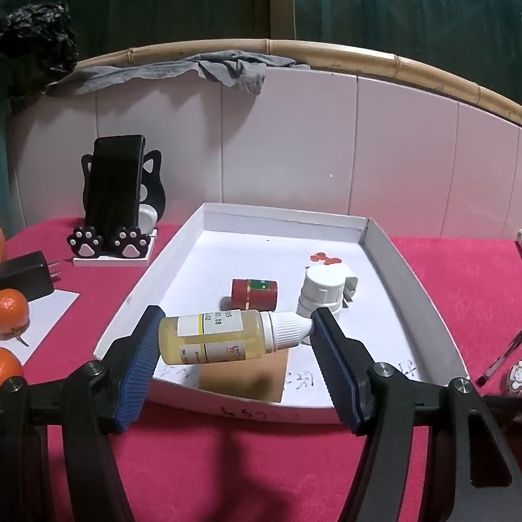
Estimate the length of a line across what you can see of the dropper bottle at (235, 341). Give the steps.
Physical span ≈ 1.9 cm
Opposite edges: (233, 310), (237, 360)
Apparent span = √((237 − 233)² + (360 − 310)²) = 50 px
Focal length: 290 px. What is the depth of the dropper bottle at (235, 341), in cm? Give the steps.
Depth = focal length × physical span / apparent span = 290 × 1.9 / 50 = 11.0 cm
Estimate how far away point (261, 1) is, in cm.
43.3
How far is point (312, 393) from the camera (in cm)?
17.9
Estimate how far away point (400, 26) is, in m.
0.459
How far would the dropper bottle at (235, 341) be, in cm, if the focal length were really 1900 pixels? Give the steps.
Depth = focal length × physical span / apparent span = 1900 × 1.9 / 50 = 72.2 cm
